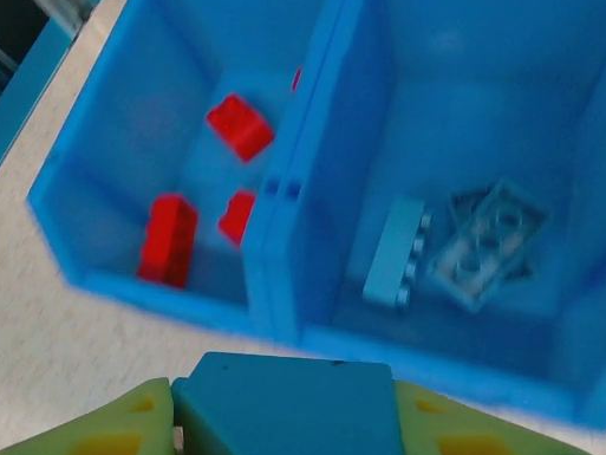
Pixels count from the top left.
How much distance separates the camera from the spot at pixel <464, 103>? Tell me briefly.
Approximately 33.6 cm.
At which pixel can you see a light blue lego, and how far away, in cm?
<290, 424>, 7.3 cm
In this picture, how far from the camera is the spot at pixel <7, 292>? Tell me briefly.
Approximately 37.7 cm.
